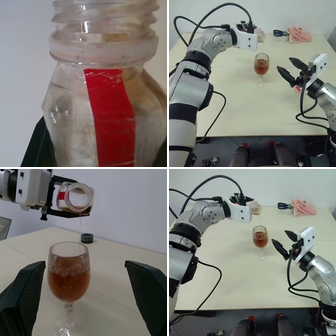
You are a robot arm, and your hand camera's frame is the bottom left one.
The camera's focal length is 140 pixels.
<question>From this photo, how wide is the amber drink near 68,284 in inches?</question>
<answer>Approximately 2.7 inches</answer>
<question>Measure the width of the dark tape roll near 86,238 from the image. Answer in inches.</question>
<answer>Approximately 2.6 inches</answer>
